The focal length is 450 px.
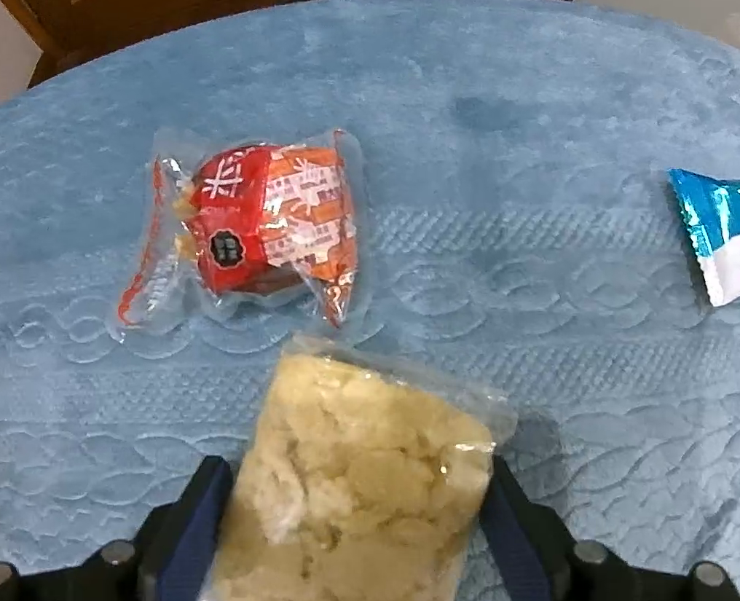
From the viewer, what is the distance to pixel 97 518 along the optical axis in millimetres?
111

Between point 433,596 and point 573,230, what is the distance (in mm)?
113

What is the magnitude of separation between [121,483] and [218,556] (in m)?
0.045

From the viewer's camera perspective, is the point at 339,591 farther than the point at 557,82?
No

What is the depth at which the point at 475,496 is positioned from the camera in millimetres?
96

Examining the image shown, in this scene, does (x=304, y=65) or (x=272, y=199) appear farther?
(x=304, y=65)

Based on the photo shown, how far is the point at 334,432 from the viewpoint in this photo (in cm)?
9.6

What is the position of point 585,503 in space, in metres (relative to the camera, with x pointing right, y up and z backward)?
(0.064, -0.057, -0.109)

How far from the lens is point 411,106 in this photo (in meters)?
0.142

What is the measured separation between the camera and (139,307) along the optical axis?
0.417 ft

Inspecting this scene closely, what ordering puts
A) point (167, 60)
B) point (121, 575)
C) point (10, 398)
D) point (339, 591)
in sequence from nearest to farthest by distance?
point (121, 575)
point (339, 591)
point (10, 398)
point (167, 60)

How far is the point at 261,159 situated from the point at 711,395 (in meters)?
0.157

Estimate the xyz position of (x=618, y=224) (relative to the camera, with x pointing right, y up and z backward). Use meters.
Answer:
(0.082, 0.027, -0.130)

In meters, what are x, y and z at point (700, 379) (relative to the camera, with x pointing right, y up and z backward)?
(0.110, -0.023, -0.116)

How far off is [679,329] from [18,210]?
9.92 inches

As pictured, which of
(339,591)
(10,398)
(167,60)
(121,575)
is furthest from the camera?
(167,60)

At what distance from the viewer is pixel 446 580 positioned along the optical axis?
9.2 cm

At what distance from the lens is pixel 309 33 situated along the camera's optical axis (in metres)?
0.153

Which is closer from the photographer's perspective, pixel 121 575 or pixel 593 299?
pixel 121 575

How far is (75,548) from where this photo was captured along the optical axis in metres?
0.108

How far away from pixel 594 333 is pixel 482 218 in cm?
4.8

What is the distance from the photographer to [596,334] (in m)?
0.121

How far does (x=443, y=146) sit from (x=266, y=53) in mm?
79
